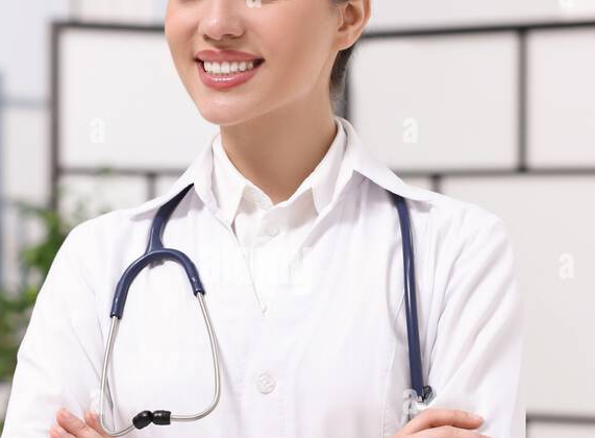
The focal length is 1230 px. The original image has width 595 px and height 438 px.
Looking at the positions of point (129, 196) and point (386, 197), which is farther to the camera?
point (129, 196)

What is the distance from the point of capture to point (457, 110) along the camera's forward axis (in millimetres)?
3424

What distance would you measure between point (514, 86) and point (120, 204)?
1.12 meters

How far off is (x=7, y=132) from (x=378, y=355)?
281cm

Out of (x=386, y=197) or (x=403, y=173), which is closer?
(x=386, y=197)

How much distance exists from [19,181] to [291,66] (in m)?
2.77

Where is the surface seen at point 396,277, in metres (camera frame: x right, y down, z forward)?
(0.09, 0.06, 1.18)

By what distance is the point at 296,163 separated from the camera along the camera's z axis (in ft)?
4.03

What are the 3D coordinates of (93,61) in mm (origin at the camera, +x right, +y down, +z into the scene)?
(-562, -432, 3416)

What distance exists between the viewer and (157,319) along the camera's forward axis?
1173mm

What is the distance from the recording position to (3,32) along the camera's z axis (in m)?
3.75

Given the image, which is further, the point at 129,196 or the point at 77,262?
the point at 129,196

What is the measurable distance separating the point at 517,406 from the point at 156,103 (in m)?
2.43

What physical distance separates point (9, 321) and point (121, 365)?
7.07ft

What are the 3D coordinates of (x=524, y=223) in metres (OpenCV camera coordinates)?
(0.60, 0.01, 3.32)

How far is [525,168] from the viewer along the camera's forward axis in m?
3.33

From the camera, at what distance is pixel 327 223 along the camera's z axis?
122 centimetres

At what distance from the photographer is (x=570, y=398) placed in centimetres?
327

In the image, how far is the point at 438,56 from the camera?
3444 mm

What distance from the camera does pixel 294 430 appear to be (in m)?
1.14

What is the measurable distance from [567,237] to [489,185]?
26 centimetres
